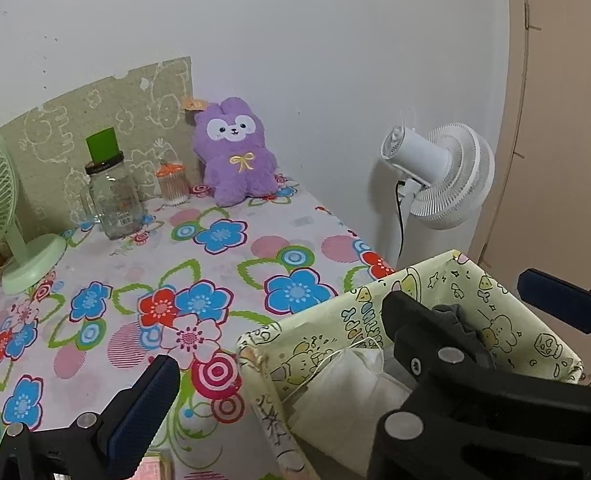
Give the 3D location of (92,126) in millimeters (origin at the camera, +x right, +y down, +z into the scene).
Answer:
(-405, -241, 465)

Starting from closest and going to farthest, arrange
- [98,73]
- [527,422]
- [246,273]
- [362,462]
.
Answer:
1. [527,422]
2. [362,462]
3. [246,273]
4. [98,73]

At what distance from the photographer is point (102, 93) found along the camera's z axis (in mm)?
444

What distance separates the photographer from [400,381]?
188 mm

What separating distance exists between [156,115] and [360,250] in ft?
1.56

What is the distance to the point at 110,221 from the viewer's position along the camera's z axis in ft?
1.44

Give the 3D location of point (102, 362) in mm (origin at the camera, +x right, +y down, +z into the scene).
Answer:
(-215, 128, 256)

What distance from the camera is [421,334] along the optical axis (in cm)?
8.3

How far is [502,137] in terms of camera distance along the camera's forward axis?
0.89m

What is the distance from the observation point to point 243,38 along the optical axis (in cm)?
51.0

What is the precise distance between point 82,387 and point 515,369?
41.5cm

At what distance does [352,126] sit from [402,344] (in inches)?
28.69

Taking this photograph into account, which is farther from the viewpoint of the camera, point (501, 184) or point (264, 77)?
point (501, 184)

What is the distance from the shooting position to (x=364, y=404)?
0.538ft

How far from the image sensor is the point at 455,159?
0.62 meters

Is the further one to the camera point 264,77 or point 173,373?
point 264,77

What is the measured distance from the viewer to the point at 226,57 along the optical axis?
0.52m

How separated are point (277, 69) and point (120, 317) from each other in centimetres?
56.5

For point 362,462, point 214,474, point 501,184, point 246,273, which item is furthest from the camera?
point 501,184

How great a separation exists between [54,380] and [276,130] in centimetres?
63.0

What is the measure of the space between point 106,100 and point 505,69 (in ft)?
4.17

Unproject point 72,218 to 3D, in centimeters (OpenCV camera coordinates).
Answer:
(-49.7, -6.4, 52.6)

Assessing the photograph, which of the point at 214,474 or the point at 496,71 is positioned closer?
the point at 214,474
